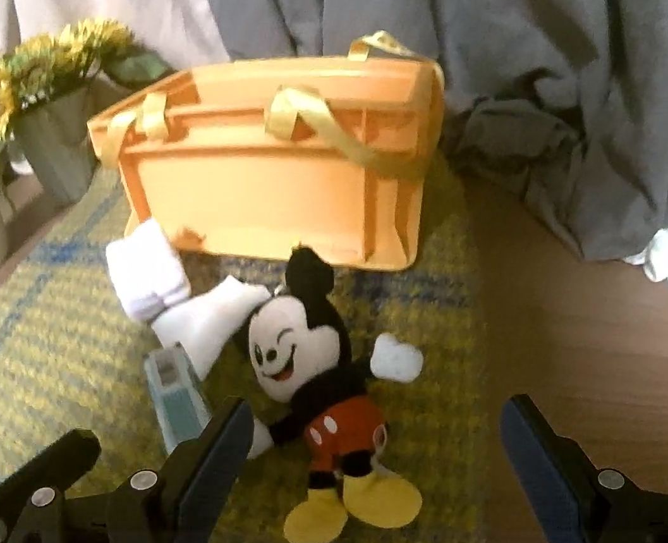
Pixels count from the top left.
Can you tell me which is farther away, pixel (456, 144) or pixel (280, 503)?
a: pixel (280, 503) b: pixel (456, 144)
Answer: b
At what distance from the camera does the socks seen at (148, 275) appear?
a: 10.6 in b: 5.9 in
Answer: a
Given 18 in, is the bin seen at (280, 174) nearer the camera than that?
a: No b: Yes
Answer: b
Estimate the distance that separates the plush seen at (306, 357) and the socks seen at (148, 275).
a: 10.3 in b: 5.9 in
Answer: b
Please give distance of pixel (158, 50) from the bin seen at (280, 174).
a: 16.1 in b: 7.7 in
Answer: a
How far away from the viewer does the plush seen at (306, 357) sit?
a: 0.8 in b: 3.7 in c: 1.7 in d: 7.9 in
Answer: d
